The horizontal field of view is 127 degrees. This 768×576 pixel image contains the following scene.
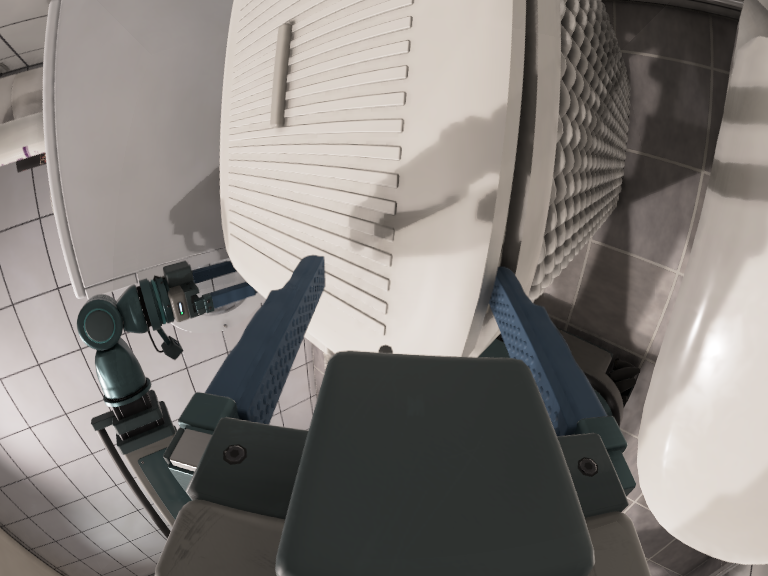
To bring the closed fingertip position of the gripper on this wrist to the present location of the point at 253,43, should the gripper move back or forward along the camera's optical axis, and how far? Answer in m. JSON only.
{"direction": "forward", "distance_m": 0.068}

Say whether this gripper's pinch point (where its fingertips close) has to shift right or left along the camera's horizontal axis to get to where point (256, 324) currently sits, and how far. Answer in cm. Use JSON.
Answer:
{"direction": "left", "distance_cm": 5.4}

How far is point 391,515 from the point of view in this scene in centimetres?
2.8

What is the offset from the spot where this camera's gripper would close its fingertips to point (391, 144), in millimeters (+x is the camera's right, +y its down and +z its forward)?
(-8, -61, -16)

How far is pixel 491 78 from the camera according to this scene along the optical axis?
0.112 m

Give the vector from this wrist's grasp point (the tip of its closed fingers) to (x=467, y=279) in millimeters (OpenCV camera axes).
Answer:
(24, 2, -25)

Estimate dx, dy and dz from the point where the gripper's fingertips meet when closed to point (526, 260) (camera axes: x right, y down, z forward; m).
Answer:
(0.068, -0.009, 0.012)

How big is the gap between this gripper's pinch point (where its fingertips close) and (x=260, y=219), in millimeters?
164

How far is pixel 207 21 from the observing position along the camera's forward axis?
37.0 cm

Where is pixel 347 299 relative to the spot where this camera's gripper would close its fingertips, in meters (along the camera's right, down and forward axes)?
(-0.033, 0.013, 0.035)

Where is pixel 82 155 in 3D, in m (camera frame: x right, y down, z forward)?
(-0.424, -0.186, 0.329)

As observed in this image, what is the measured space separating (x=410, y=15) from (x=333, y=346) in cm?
20.0

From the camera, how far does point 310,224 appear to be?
0.710ft

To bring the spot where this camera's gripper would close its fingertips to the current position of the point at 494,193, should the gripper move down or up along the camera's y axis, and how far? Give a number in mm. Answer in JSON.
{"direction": "up", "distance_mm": 31}

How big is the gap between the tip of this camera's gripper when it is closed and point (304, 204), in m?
0.092

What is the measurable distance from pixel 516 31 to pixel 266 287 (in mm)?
264

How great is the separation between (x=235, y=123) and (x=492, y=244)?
27.2 cm

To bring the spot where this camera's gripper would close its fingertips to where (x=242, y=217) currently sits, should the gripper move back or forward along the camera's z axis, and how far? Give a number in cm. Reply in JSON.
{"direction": "forward", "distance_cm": 13.2}

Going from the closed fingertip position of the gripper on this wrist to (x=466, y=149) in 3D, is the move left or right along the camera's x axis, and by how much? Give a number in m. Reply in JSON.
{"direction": "right", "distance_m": 0.021}

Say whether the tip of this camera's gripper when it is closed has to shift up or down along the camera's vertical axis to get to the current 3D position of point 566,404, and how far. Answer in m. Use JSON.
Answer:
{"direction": "down", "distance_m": 0.038}
